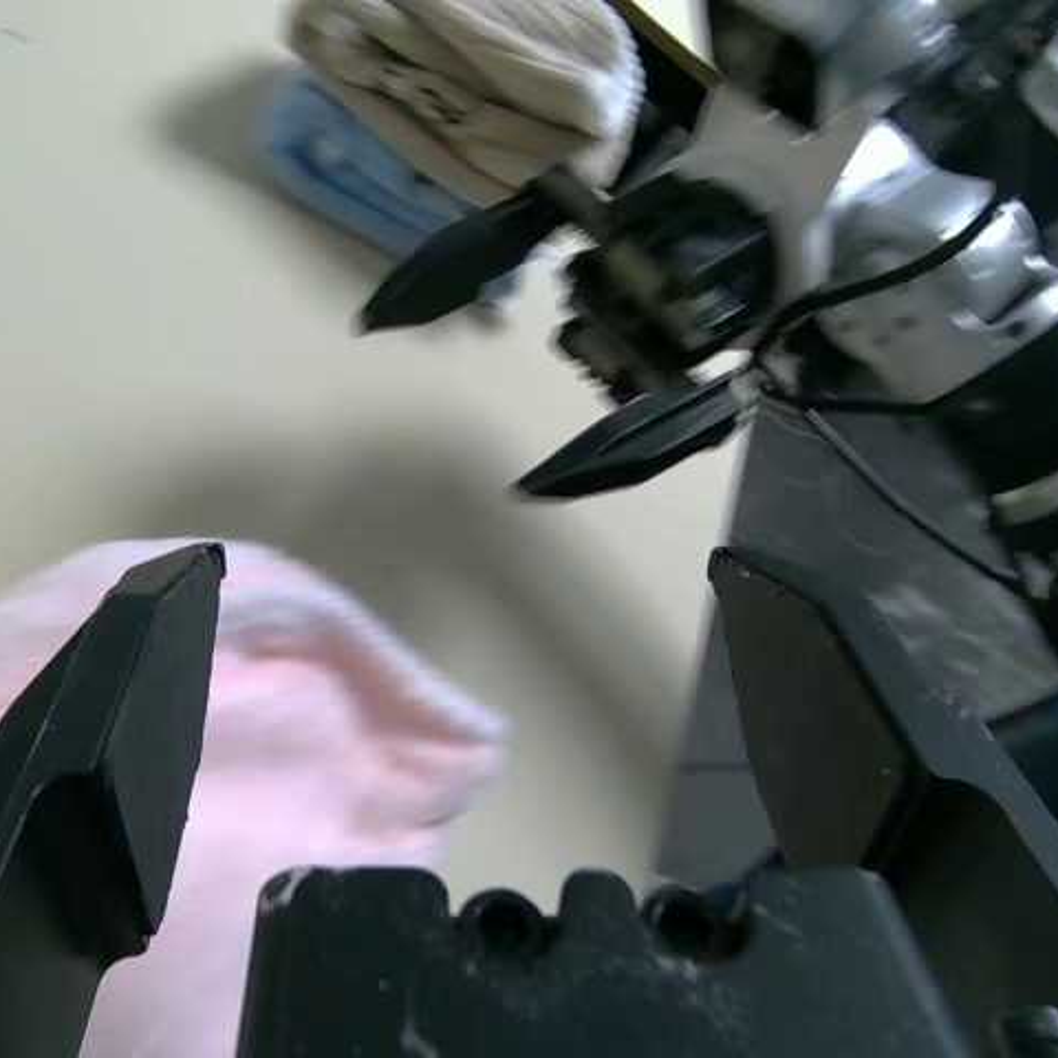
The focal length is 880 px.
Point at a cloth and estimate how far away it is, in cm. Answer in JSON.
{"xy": [490, 93], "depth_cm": 39.2}
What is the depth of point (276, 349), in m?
0.358
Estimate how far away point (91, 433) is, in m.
0.293
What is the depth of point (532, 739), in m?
0.315
